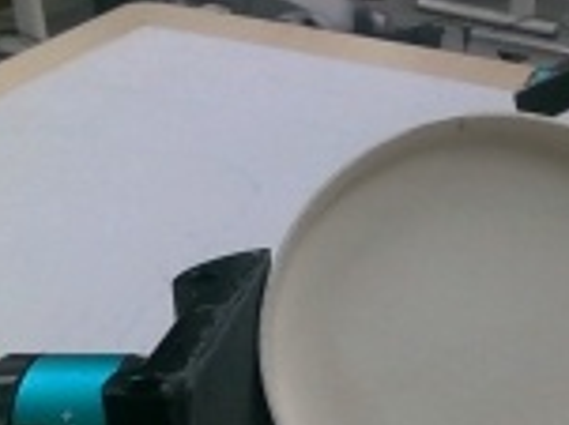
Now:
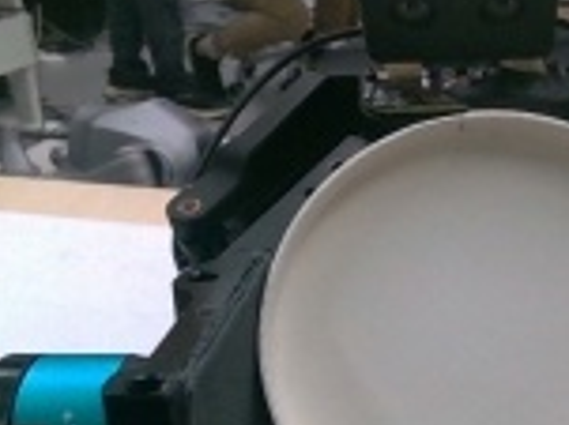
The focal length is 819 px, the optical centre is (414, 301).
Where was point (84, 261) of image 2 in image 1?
[289, 85]
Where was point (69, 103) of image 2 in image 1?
out of view
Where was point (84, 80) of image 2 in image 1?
out of view
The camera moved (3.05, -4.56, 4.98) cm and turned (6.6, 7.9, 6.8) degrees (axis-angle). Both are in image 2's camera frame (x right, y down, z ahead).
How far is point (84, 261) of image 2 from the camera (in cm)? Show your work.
In image 1: (289, 85)
Lens distortion: small
With the camera's turn undone = (289, 85) rotated by (-6.6, -7.9, -6.8) degrees = (155, 201)
Shift in x = 155 - 84 = 71 px
Pixels from centre = 155 - 414 = -259 px
Depth = (focal length × move right - pixels from centre × move ahead) / shift = (819 × 3.05 - (-259) × 4.98) / 71 = (2497.95 - (-1289.82)) / 71 = 3787.77 / 71 = 53.3 cm
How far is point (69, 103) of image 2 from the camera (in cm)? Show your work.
In image 1: out of view, so can't triangulate
Estimated depth ≈ 273.2 cm
